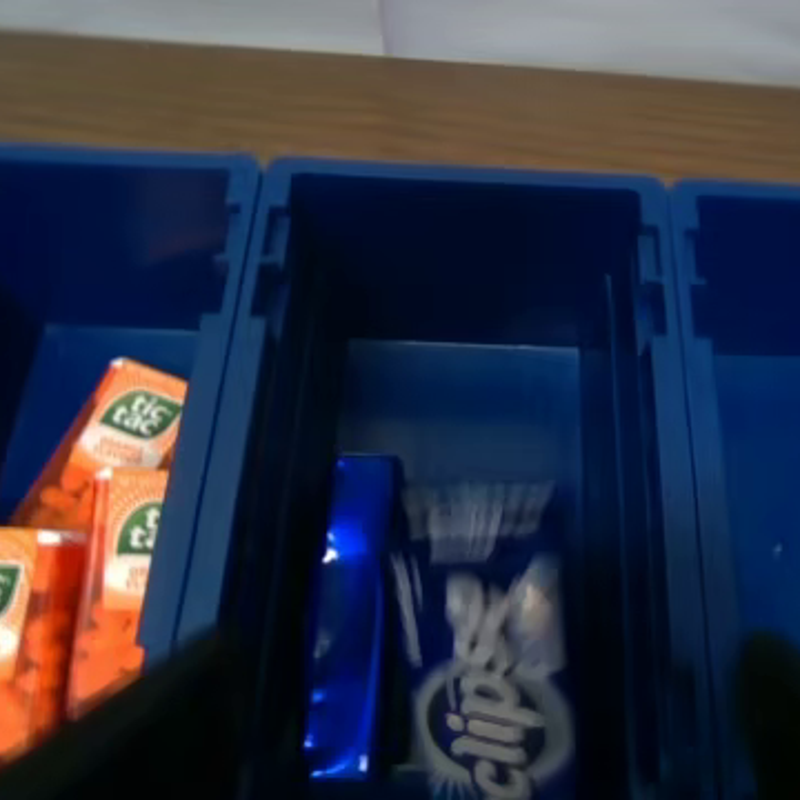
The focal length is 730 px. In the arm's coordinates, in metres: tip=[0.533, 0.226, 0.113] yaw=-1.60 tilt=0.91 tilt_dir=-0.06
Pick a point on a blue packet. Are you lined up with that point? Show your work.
Blue packet: pixel (461, 665)
Going straight down, the gripper lands at: (487, 674)
Gap right in the picture: about -0.006 m
Gap up in the picture: about 0.002 m
Picture right, in the arm's axes = (cos(yaw), sin(yaw)) = (cos(-1.60), sin(-1.60)) = (-0.029, -1.000)
Picture up, in the arm's axes = (-sin(yaw), cos(yaw)) = (1.000, -0.029)
Move = gap right * picture right + gap up * picture up = -0.006 * (-0.029, -1.000) + 0.002 * (1.000, -0.029) = (0.002, 0.006) m
Goal = tip + move = (0.533, 0.226) + (0.002, 0.006) = (0.535, 0.232) m
Distance to move = sqrt(0.002^2 + 0.006^2) = 0.006 m
Lined up (within 0.02 m)? 0.006 < 0.02, so yes
